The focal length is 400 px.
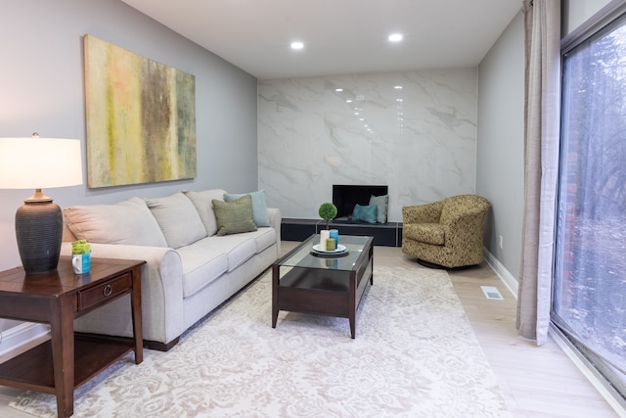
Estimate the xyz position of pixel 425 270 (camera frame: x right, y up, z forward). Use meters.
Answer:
(1.23, -0.67, 4.32)

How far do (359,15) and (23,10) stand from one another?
8.34 feet

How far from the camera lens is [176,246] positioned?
3377 millimetres

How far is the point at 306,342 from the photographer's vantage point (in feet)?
8.57

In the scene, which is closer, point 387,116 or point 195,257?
point 195,257

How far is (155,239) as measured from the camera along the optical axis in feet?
9.97

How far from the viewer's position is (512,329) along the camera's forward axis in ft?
9.18

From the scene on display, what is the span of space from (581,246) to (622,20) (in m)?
1.29

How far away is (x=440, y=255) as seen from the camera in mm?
4273

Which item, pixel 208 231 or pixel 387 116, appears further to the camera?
pixel 387 116

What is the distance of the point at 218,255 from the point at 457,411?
6.49ft

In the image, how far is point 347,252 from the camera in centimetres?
324

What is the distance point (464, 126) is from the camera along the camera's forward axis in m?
5.65

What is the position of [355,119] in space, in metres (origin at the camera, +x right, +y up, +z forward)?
(0.64, 1.35, 6.01)

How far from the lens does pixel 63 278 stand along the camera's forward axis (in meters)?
2.00

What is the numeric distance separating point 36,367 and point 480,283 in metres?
3.57

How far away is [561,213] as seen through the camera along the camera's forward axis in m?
2.71

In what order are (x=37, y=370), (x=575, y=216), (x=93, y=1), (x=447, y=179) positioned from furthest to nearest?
(x=447, y=179) → (x=93, y=1) → (x=575, y=216) → (x=37, y=370)

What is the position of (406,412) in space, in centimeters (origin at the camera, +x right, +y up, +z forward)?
(44, -96, 187)

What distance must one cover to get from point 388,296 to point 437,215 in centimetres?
183

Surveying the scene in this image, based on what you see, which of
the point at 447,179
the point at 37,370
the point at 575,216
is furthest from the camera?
the point at 447,179

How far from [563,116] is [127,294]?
2966mm
